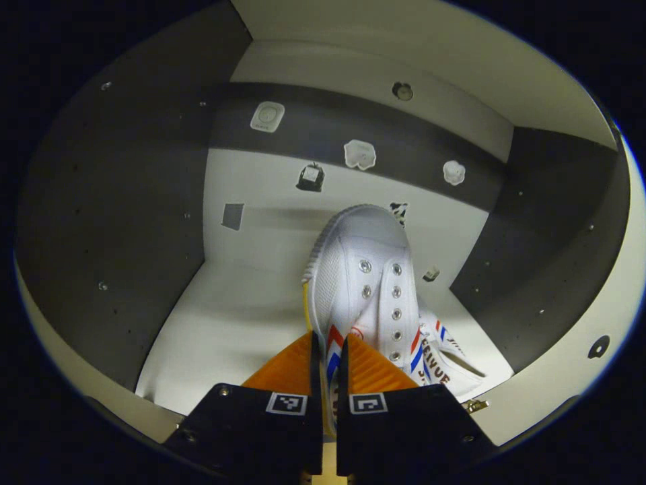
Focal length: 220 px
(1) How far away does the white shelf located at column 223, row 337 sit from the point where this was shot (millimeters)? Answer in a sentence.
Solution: The range from the camera to the white shelf located at column 223, row 337 is 213 mm.
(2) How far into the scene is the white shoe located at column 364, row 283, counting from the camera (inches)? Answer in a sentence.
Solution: The white shoe located at column 364, row 283 appears at a camera distance of 6.1 in.
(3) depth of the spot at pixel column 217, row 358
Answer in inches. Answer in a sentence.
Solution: In this image, the depth of the spot at pixel column 217, row 358 is roughly 7.2 in.
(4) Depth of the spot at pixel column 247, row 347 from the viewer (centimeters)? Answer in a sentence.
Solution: The spot at pixel column 247, row 347 has a depth from the camera of 20.9 cm.
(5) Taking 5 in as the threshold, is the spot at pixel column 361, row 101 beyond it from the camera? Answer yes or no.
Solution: yes
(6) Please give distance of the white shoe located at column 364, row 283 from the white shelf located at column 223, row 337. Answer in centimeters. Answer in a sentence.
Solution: The real-world distance between the white shoe located at column 364, row 283 and the white shelf located at column 223, row 337 is approximately 18.4 cm.
